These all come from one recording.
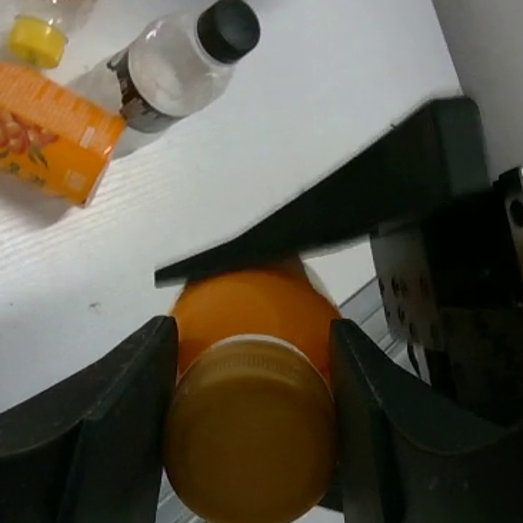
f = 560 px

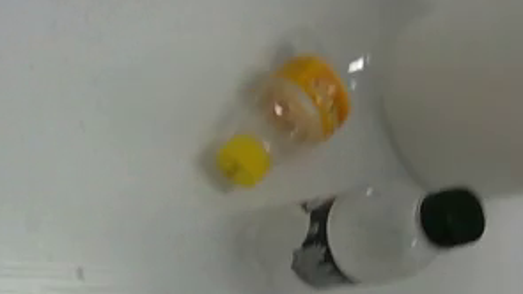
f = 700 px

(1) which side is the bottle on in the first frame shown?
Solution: Left.
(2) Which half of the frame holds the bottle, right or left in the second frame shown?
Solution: Right.
